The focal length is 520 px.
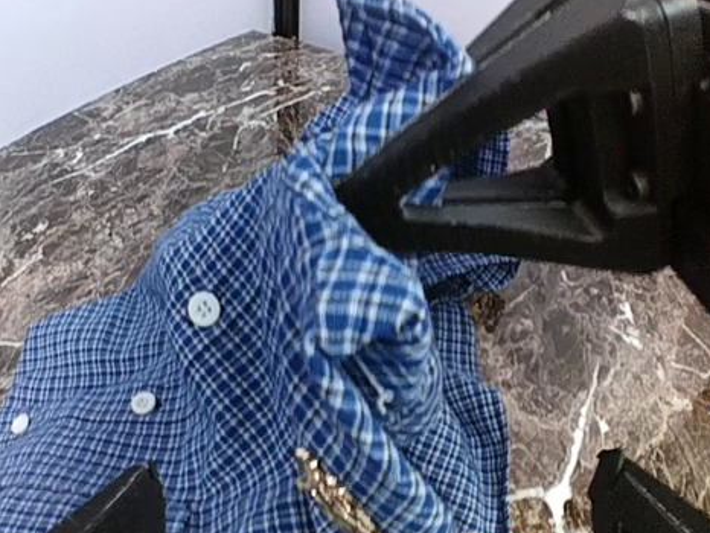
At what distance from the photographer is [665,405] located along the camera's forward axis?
0.947 ft

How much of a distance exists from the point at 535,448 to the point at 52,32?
1.935 ft

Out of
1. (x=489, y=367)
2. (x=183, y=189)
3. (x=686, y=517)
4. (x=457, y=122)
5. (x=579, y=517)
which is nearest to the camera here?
(x=686, y=517)

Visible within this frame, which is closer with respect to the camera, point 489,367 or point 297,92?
point 489,367

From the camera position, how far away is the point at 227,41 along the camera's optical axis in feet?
2.22

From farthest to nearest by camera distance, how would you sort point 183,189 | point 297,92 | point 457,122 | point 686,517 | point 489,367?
point 297,92
point 183,189
point 489,367
point 457,122
point 686,517

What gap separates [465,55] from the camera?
0.10 m

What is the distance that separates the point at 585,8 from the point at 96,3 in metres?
0.58

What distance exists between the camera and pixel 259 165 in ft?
1.49

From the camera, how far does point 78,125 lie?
501mm

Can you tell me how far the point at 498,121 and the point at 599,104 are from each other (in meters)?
0.02

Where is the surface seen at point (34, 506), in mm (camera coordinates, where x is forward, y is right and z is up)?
(175, -133, -103)

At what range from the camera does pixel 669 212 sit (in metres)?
0.10

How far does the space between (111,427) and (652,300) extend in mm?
370

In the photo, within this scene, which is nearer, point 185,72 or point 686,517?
point 686,517

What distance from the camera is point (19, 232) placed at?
37.6cm

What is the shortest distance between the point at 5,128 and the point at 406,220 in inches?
21.19

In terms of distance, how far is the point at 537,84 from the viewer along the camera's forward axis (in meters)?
0.09

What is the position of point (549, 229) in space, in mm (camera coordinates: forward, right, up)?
(114, 45, 8)

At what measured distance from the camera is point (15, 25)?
42.3 centimetres

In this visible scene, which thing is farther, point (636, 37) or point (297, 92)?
point (297, 92)

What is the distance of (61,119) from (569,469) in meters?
0.58

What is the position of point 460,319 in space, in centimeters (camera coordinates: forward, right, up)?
(32.8, 6.7, -3.4)
